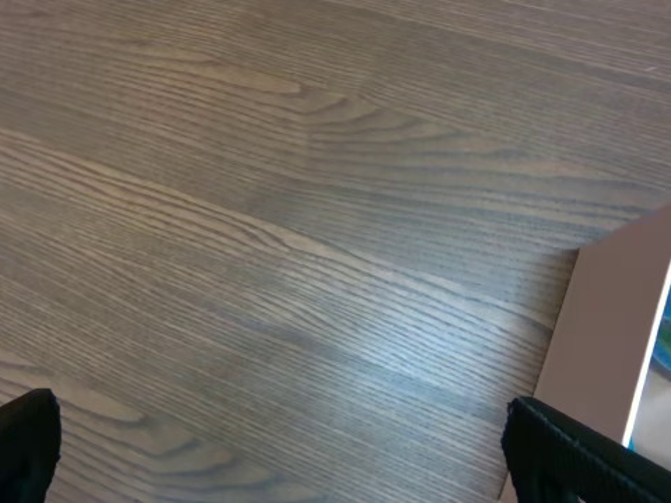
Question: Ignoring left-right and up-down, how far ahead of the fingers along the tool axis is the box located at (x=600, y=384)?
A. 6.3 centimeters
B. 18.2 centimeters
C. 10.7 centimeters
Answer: C. 10.7 centimeters

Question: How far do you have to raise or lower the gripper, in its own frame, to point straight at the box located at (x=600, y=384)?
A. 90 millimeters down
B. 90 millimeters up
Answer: A. 90 millimeters down

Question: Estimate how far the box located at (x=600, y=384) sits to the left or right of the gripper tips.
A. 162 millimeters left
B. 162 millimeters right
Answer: B. 162 millimeters right

